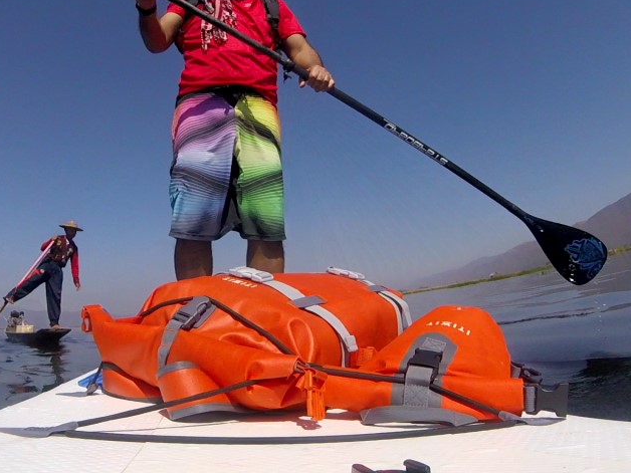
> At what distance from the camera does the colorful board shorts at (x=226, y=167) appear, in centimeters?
Roughly 201 cm
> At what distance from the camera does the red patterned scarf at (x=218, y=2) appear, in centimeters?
Roughly 232 cm
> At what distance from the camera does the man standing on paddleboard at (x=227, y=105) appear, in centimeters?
Roughly 209 cm
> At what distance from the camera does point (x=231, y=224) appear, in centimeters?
Roughly 208 cm
